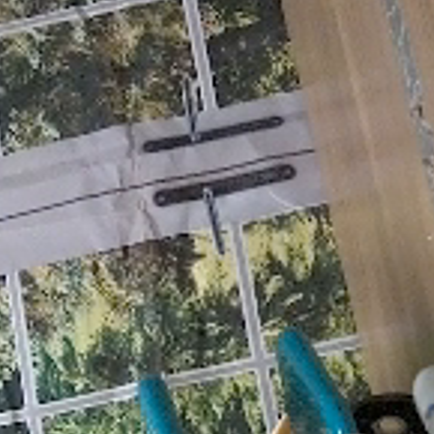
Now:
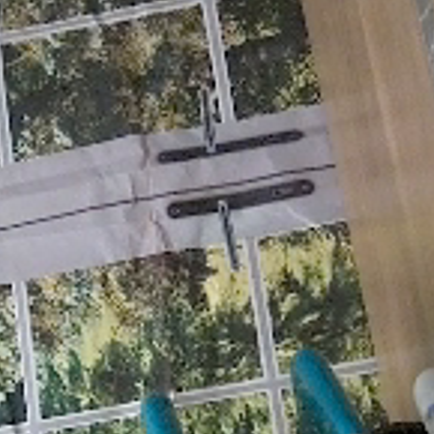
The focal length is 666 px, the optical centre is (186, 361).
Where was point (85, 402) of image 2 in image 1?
[80, 387]
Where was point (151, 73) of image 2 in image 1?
[133, 64]
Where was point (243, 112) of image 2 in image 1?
[225, 100]
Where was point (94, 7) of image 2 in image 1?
[75, 0]
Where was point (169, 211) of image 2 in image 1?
[155, 198]
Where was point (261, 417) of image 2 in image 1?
[250, 395]
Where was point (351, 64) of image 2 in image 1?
[326, 51]
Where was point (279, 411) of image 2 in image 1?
[267, 389]
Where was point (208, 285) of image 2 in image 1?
[195, 270]
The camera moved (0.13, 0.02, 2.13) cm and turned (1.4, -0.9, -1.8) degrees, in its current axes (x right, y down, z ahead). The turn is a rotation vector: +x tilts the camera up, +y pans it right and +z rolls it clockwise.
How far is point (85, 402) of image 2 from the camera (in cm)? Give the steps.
Match in image 1: (80, 387)
Lens distortion: small
Corrected for the turn = (80, 387) rotated by (-1.4, 0.9, 1.8) degrees = (90, 400)
Disparity in x = 90 - 85 = 5 px, too small to triangulate
Depth by eye ≈ 54.7 cm
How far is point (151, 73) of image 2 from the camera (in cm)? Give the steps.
Match in image 1: (133, 64)
Lens distortion: small, but non-square pixels can throw off triangulation
Depth by eye ≈ 59.2 cm
